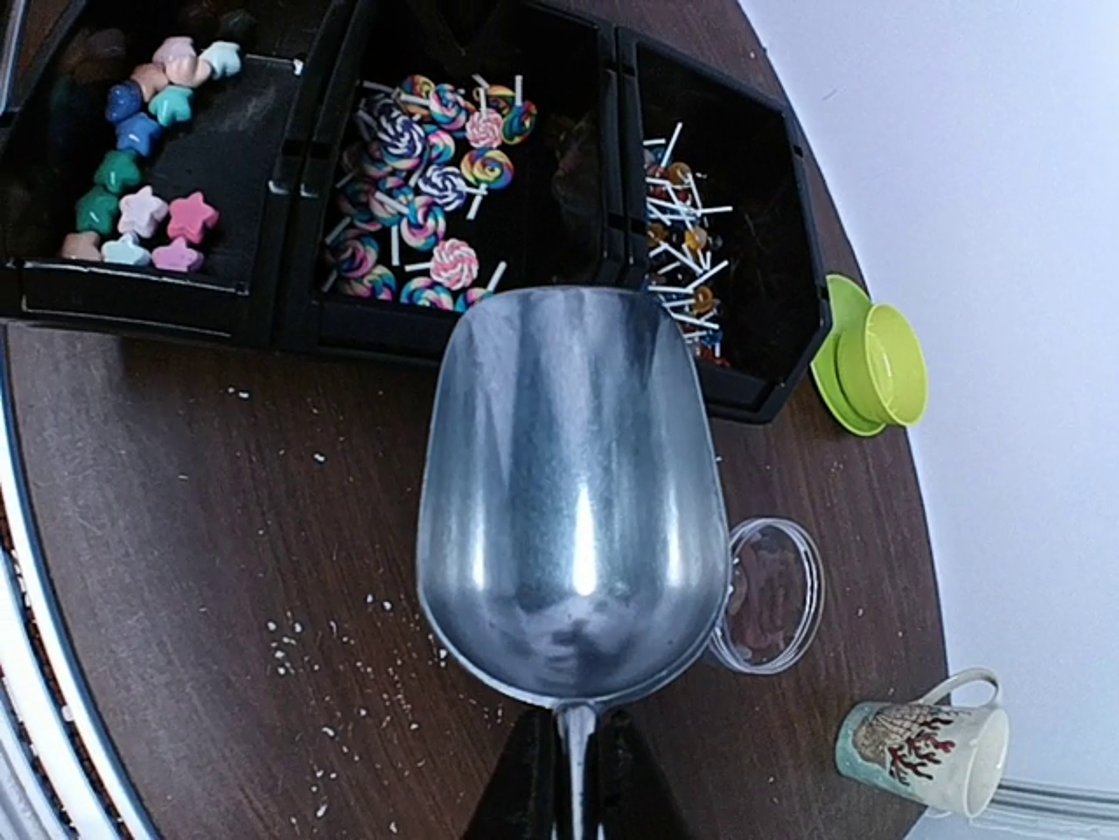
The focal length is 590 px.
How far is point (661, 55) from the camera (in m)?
0.262
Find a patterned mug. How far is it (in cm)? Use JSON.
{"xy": [934, 753], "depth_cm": 35.0}
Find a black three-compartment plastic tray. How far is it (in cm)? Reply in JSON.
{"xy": [270, 132], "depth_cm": 24.0}
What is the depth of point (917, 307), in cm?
53.8
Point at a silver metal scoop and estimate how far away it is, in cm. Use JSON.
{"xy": [572, 555], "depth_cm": 9.2}
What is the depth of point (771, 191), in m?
0.305
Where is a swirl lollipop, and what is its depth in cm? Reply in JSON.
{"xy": [486, 167], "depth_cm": 28.0}
